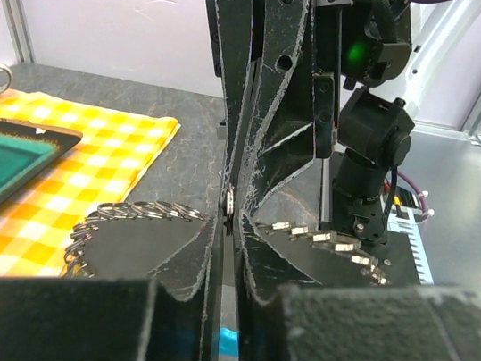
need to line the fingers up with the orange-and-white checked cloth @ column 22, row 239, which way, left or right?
Left
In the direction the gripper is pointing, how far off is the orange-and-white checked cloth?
About 4.2 inches
